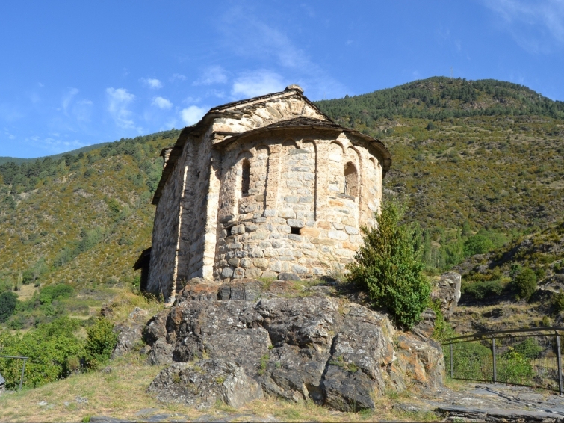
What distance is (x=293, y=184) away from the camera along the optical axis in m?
14.4

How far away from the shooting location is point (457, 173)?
62.4m

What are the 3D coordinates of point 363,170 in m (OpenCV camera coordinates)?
(2.29, -1.14, 15.33)

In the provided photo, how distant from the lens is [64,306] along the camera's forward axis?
5195cm

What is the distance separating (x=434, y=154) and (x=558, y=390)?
59.3 m

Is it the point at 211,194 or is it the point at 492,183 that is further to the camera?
the point at 492,183

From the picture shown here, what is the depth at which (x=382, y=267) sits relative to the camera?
1183cm

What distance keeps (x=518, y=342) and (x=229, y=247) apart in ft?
65.8

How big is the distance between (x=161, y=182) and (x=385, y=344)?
14.6 meters

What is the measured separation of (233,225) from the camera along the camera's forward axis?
579 inches

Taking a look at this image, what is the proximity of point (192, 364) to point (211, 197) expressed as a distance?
6.32 meters

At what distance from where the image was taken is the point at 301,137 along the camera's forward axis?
48.4 feet

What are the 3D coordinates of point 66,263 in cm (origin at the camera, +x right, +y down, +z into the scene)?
(-2581, 623, 6542)

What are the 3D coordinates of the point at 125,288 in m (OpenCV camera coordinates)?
(-6.38, 3.13, 22.29)

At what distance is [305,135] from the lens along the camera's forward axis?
48.4 ft

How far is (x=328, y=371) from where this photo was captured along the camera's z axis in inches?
371

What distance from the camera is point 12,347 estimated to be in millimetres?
21055

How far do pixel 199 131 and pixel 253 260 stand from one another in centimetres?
553

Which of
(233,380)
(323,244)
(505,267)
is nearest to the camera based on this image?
(233,380)

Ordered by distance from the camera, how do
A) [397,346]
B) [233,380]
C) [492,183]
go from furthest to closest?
[492,183]
[397,346]
[233,380]

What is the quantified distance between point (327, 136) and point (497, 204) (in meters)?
47.1

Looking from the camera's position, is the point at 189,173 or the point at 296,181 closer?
the point at 296,181

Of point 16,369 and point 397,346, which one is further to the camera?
point 16,369
